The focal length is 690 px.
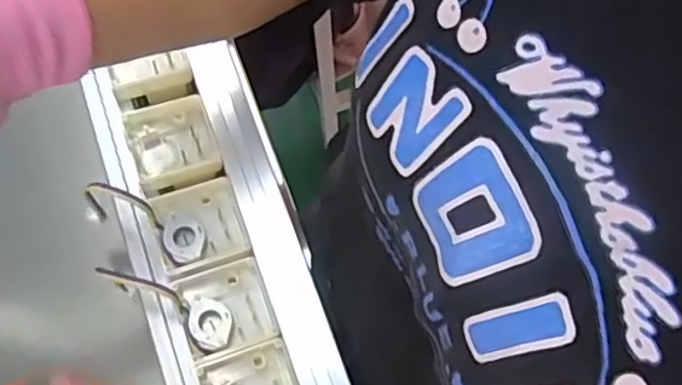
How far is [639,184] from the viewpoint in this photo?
218 millimetres

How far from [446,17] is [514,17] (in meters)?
0.029

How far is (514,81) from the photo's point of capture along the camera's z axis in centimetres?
24.4

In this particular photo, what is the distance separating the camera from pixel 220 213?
42.7cm

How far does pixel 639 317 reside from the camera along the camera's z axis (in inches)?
8.53

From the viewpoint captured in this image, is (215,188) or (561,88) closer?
(561,88)

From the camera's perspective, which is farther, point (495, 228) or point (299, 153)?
point (299, 153)

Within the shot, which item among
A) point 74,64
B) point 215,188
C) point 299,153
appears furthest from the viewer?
point 299,153

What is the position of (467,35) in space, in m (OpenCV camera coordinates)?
(0.046, -0.057, 0.253)

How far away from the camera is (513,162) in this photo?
0.249m

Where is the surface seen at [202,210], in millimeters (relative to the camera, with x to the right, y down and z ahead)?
(-87, 11, 435)

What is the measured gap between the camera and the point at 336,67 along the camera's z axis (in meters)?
1.213

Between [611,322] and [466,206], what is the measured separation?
66 millimetres

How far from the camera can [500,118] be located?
250 millimetres

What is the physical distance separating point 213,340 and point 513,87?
0.240 m

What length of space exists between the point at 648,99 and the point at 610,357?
0.083 m

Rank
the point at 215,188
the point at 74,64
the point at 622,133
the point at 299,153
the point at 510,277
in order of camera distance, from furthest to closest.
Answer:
the point at 299,153 → the point at 215,188 → the point at 74,64 → the point at 510,277 → the point at 622,133

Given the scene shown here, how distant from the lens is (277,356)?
400 mm

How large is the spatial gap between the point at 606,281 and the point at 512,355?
0.045 meters

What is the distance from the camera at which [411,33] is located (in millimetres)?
280

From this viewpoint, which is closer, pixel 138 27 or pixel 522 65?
pixel 522 65

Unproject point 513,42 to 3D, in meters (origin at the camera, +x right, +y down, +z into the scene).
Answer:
(0.060, -0.052, 0.242)

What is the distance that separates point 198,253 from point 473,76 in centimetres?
22.4
